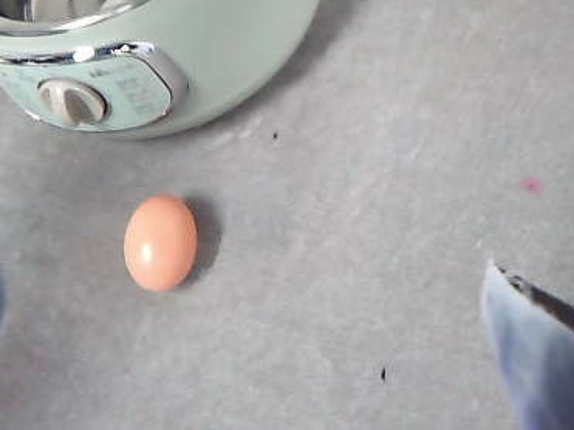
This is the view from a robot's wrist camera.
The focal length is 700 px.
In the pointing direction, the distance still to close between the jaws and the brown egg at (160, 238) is twenty-four centimetres.
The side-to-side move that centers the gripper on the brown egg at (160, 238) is six centimetres to the left.
